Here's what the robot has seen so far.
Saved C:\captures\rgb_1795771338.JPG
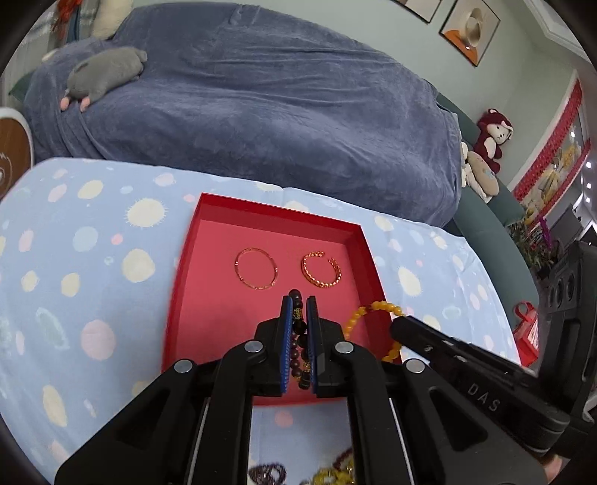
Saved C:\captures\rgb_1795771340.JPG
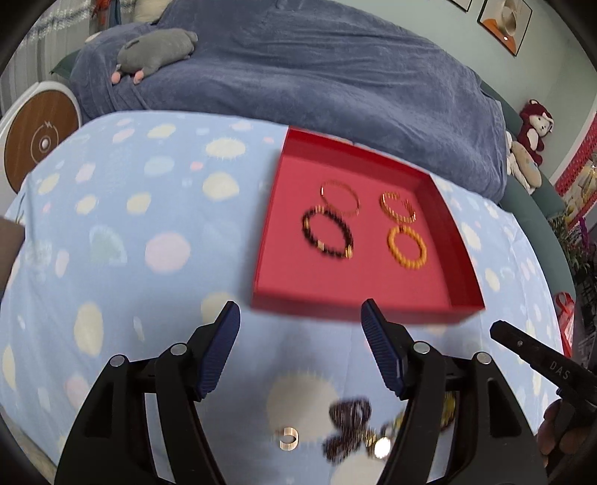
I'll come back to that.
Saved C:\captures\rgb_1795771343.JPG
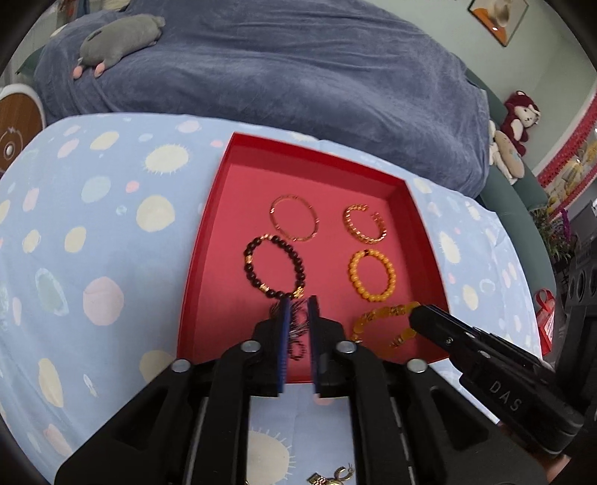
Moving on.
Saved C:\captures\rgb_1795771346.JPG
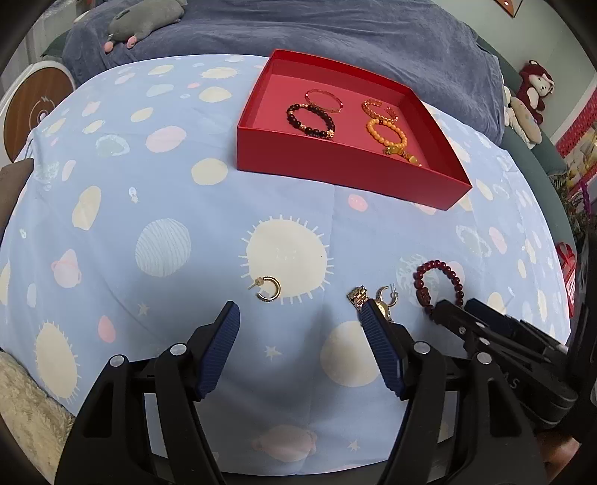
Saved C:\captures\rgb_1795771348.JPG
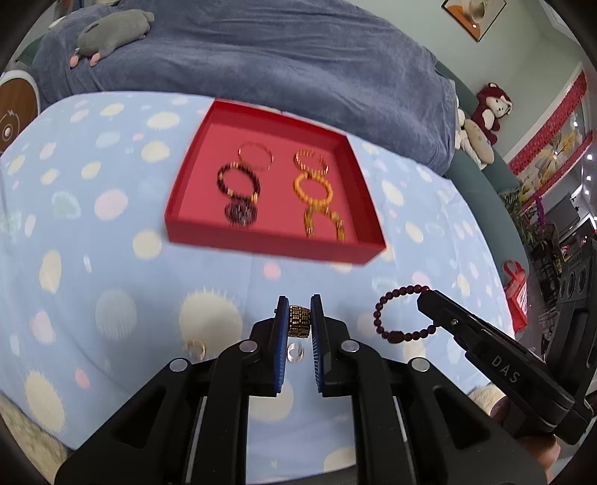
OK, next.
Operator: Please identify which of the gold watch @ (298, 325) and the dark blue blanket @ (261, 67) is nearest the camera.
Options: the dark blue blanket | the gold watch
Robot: the gold watch
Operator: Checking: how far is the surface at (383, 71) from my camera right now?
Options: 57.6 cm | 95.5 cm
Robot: 95.5 cm
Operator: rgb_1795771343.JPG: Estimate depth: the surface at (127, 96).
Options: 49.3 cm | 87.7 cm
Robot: 49.3 cm
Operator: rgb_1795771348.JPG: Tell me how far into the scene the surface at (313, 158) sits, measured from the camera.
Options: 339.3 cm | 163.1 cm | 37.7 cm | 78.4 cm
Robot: 37.7 cm
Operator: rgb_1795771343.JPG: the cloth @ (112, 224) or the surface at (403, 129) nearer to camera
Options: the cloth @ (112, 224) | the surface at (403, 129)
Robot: the cloth @ (112, 224)
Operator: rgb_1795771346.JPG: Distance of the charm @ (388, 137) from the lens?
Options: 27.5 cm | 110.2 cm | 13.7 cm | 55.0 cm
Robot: 27.5 cm
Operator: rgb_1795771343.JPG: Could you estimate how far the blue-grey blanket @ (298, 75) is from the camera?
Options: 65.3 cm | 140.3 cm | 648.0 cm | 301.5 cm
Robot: 65.3 cm
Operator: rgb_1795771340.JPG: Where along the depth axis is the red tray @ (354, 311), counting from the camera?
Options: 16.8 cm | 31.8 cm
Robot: 16.8 cm
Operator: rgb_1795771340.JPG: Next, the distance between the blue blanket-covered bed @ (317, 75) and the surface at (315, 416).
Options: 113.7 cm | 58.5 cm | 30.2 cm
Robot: 113.7 cm
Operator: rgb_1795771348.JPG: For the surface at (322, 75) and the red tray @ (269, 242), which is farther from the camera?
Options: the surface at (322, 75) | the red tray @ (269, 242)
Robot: the surface at (322, 75)
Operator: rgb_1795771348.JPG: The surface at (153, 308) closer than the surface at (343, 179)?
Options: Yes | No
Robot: Yes
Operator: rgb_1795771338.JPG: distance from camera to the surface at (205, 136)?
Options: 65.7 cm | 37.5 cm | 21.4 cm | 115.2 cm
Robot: 65.7 cm
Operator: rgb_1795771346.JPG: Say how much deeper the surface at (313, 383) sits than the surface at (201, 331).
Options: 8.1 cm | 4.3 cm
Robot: 4.3 cm
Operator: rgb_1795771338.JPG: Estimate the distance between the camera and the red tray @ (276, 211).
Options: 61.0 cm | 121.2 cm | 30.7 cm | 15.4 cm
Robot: 30.7 cm
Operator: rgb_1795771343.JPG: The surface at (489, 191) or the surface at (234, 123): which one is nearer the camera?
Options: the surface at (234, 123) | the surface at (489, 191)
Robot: the surface at (234, 123)
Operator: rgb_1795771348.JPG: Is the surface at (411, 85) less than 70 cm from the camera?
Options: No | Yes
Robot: No
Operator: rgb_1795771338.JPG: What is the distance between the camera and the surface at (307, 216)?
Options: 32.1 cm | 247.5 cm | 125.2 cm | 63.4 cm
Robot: 32.1 cm
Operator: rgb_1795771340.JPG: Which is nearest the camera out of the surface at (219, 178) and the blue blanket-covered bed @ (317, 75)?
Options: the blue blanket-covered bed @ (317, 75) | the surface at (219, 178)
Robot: the surface at (219, 178)
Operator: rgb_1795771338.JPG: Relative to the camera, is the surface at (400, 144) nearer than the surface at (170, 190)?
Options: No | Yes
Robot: No
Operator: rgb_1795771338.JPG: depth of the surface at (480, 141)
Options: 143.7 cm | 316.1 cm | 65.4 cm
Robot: 143.7 cm
